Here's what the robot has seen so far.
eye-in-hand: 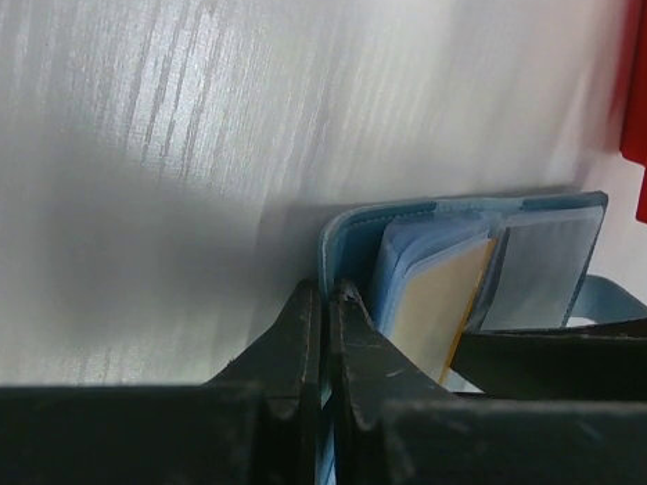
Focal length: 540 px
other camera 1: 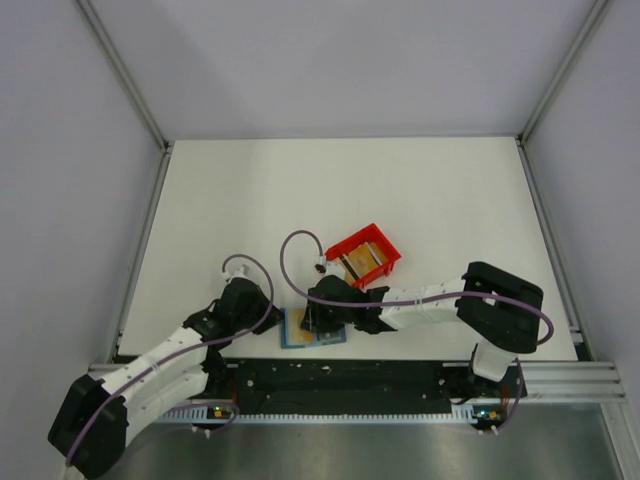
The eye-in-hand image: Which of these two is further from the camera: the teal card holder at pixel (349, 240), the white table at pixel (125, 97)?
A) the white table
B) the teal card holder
B
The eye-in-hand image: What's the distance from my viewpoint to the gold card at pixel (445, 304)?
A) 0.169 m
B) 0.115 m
A
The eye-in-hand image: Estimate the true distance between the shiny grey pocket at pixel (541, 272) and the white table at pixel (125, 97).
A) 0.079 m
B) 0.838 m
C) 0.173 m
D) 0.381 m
C
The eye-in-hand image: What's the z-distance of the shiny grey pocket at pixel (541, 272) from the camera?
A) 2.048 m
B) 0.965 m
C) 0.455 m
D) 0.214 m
D
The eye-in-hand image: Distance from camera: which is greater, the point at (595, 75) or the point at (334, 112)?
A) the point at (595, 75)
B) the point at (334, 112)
A
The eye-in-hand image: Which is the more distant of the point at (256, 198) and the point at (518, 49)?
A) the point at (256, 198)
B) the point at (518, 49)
B
